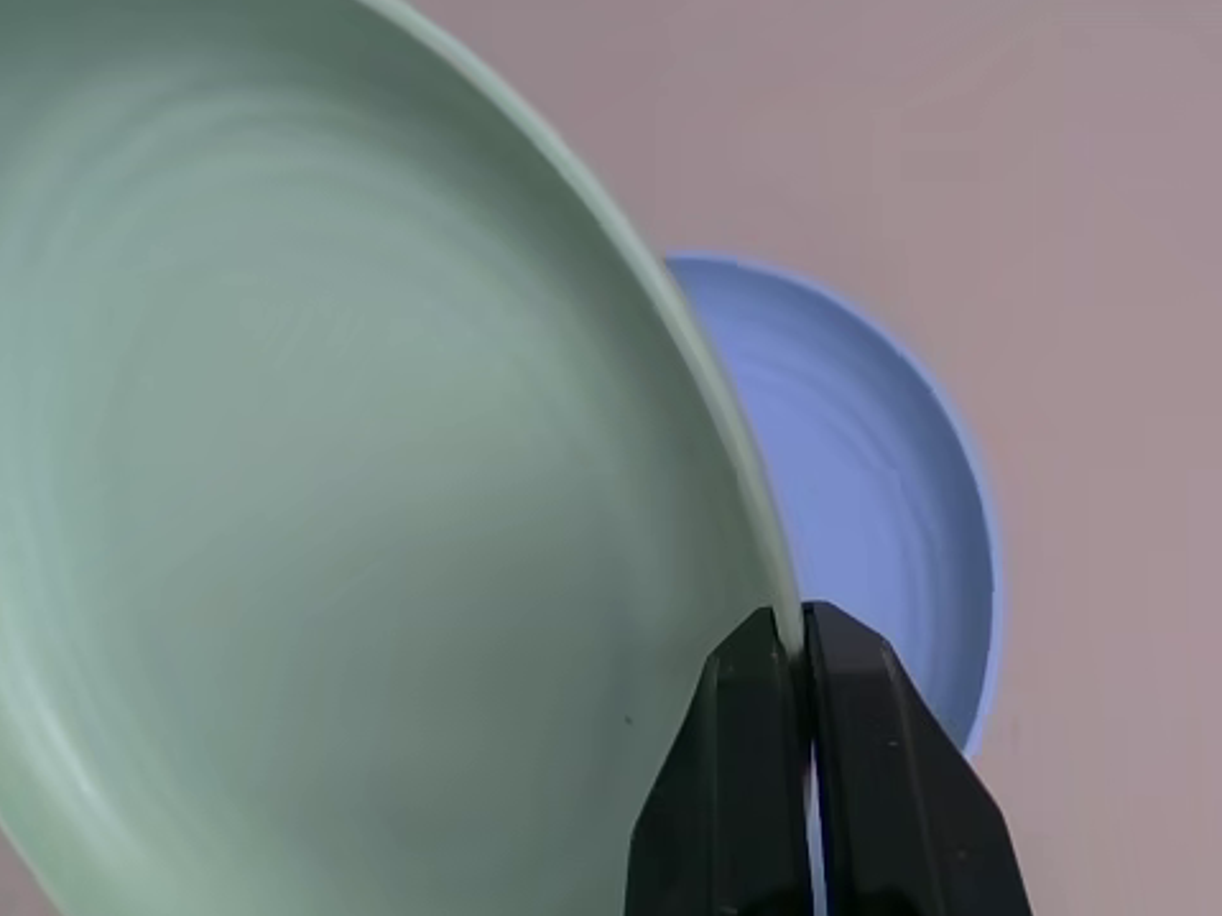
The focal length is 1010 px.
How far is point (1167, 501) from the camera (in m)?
0.233
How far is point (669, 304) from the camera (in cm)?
13.5
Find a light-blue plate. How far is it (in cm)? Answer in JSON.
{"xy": [871, 463], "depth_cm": 24.9}
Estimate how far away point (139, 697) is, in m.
0.183
